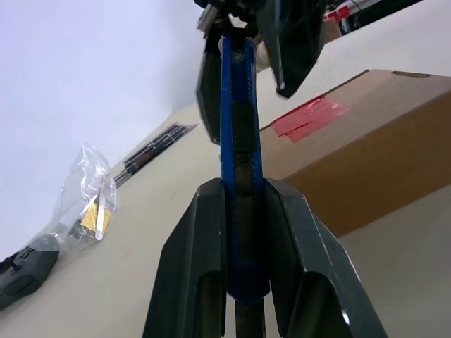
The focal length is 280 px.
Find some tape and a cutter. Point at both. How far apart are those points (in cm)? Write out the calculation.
Tape: at (306, 116), depth ~ 23.2 cm
Cutter: at (235, 141), depth ~ 9.7 cm
Offset across the image ~ 7.3 cm
Depth offset = 23.2 - 9.7 = 13.5 cm
Total distance = sqrt(offset across the image**2 + depth offset**2) = sqrt(7.3**2 + 13.5**2) = 15.3 cm
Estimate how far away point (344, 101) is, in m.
0.22
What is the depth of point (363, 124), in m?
0.16
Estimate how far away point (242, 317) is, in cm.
7.8
